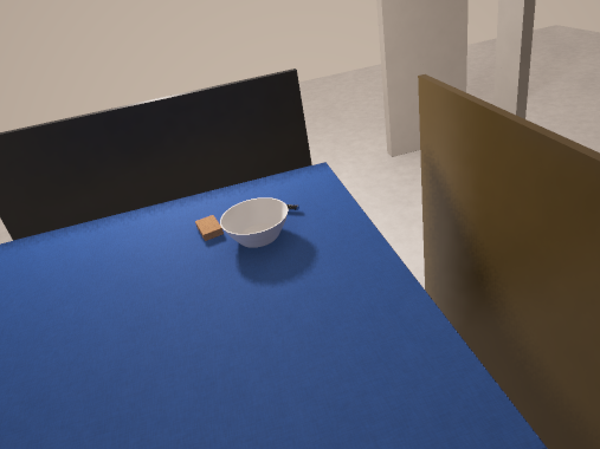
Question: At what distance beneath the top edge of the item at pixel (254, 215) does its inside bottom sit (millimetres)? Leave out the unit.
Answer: 48

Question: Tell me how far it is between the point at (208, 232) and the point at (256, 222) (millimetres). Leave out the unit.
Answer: 103

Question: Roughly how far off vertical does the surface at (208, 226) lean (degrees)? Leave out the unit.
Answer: 88

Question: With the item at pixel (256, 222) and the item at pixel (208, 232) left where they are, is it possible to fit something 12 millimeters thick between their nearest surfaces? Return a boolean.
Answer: True

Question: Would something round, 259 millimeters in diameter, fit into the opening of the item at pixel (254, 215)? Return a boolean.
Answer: False

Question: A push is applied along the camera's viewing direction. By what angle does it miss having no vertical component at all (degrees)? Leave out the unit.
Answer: 32

